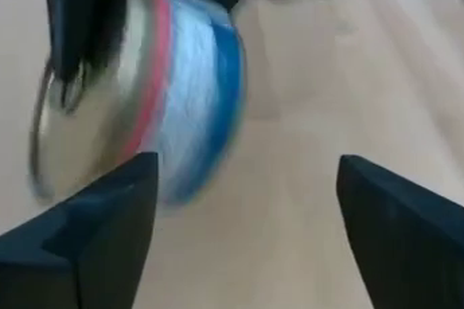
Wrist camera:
How far past the fingertips, in the pointing direction, is the can seen at (x=159, y=82)? 3.1 cm
In the wrist camera image, what side-to-side and up-down translation aligns the tool tip with the can seen at (x=159, y=82)? 2.6 cm to the left, then 1.4 cm up
